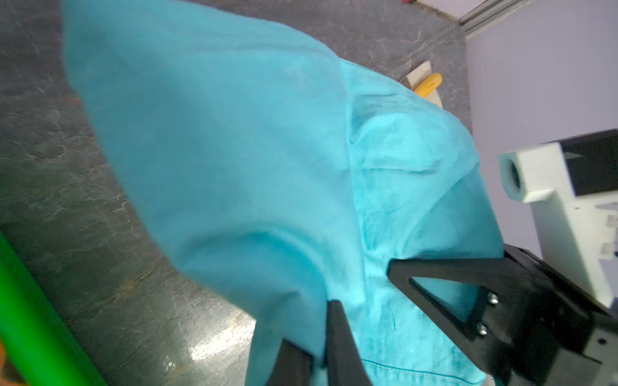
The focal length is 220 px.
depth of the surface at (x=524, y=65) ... 47 cm
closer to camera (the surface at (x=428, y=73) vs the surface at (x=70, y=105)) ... the surface at (x=70, y=105)
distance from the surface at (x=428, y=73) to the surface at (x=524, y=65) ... 23 cm
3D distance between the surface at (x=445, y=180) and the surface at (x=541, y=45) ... 55 cm
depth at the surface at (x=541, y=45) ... 45 cm
